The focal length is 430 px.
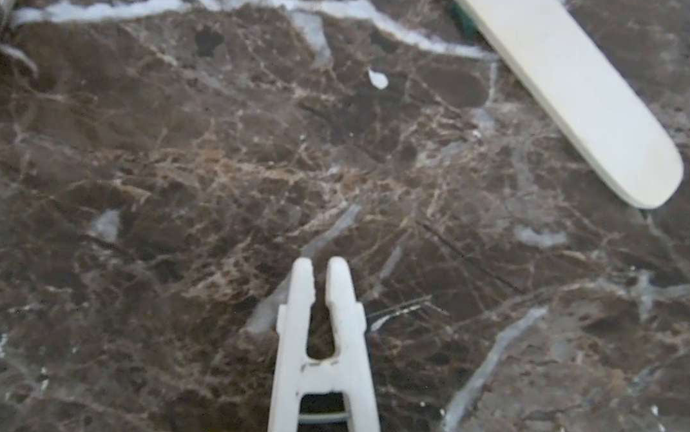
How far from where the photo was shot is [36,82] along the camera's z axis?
0.115m

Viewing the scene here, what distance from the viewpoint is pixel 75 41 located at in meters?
0.120

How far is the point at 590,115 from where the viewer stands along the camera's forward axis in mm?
132

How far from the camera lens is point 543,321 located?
117 mm

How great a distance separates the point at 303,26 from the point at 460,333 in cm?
9.3

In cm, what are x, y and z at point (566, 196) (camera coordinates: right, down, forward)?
(6.3, -0.5, 12.8)

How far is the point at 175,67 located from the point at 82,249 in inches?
2.07

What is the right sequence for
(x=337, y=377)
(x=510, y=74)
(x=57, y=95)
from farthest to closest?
(x=510, y=74) → (x=57, y=95) → (x=337, y=377)

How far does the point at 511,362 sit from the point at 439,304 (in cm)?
2.3

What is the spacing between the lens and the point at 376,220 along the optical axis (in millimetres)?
118

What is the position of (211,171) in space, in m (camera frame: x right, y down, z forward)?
(-0.036, -0.011, 0.115)

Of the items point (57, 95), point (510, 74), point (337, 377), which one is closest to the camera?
point (337, 377)

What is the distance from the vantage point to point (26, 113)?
0.113 m

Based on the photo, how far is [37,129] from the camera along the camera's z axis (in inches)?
4.40

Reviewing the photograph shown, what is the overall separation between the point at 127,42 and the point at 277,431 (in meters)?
0.105

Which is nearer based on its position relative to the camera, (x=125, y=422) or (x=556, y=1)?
(x=125, y=422)

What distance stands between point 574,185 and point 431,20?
62mm

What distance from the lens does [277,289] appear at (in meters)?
0.110

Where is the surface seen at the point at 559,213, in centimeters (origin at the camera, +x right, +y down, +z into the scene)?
(6.0, 0.0, 12.6)

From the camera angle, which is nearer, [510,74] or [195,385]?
[195,385]

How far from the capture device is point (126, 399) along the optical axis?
0.321 feet

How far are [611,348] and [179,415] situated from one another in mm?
112

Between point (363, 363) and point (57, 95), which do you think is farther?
point (57, 95)
